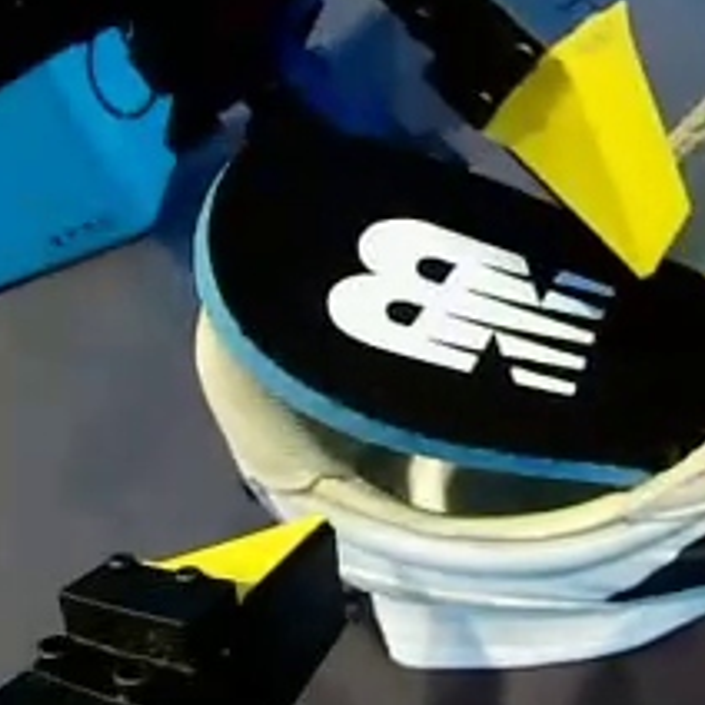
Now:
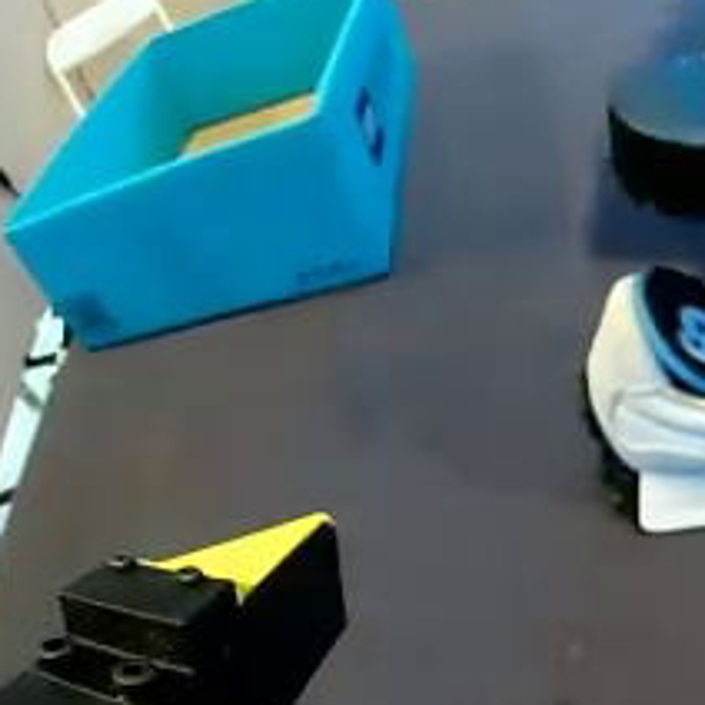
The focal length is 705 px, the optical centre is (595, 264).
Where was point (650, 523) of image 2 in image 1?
[414, 658]
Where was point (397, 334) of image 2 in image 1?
[148, 316]
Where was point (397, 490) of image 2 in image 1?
[112, 549]
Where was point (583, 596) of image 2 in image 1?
out of view
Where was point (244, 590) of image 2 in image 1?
on the gripper
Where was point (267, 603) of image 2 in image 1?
on the gripper
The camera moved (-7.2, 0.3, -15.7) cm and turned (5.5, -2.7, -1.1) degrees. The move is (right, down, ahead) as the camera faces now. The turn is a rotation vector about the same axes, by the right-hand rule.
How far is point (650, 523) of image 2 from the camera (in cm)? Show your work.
In image 1: (414, 658)
Lens distortion: too large to triangulate
Depth ≈ 32.1 cm
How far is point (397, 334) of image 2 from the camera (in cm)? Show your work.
In image 1: (148, 316)
Lens distortion: too large to triangulate
Depth ≈ 45.6 cm
